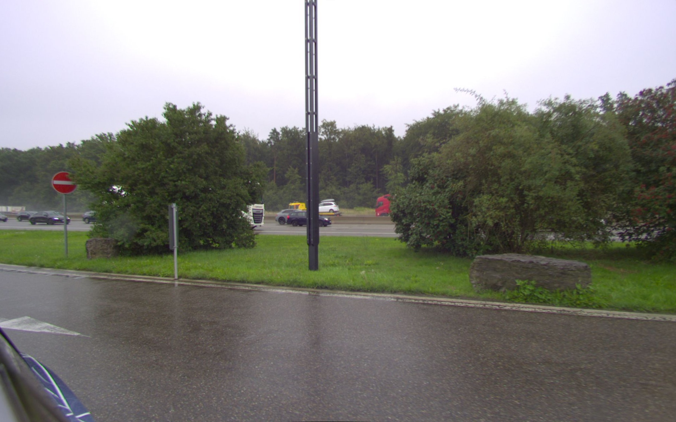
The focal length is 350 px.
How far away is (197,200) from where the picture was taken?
12.1m

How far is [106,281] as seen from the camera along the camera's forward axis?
34.1ft

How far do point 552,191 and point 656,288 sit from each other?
8.07 ft

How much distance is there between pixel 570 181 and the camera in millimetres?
8141

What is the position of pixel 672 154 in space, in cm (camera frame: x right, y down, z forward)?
(724, -114, 748)

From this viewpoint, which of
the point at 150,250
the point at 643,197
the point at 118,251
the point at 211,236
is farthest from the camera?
the point at 211,236

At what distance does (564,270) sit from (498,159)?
3493 millimetres

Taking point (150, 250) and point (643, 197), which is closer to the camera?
point (643, 197)

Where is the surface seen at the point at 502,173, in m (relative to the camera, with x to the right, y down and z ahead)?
(4.22, -0.89, 8.72)

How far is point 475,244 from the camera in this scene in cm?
906

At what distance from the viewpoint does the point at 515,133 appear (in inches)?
293

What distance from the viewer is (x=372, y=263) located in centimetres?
924

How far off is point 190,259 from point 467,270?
807 centimetres

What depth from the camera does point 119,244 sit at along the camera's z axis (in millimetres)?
10814

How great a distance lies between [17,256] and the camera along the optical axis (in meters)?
12.9

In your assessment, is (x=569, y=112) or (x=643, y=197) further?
(x=569, y=112)

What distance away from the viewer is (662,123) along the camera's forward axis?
8518 millimetres

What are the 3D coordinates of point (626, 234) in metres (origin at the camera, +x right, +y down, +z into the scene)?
(7.38, 0.60, 8.82)

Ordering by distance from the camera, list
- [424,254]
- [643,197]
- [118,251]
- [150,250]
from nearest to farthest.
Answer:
[643,197] → [424,254] → [118,251] → [150,250]

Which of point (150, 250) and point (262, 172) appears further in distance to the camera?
point (262, 172)

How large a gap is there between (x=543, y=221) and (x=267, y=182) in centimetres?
1043

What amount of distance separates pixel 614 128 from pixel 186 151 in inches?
463

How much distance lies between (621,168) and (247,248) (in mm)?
12049
